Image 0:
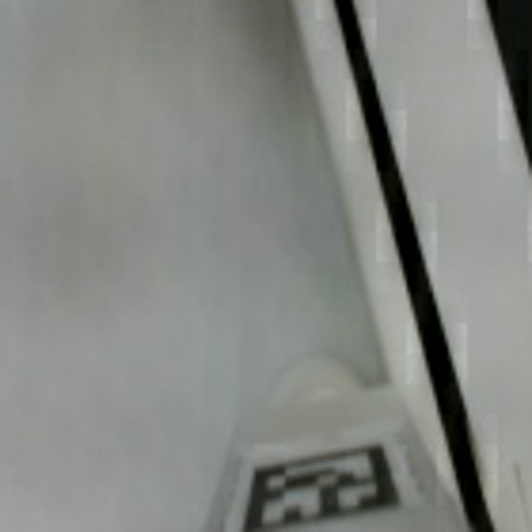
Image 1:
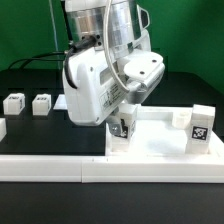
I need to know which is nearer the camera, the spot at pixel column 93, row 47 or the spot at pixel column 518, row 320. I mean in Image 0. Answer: spot at pixel column 518, row 320
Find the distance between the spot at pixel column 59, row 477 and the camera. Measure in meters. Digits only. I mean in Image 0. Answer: 0.159
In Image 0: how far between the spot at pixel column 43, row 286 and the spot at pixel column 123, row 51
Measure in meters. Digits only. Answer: 0.040
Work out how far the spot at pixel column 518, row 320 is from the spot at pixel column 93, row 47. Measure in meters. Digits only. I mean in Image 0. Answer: 0.104
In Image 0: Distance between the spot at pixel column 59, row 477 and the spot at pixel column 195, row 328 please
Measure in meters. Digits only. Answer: 0.044
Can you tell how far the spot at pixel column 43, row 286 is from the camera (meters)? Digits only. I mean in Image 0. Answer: 0.157
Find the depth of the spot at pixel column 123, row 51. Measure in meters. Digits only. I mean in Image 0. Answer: 0.149
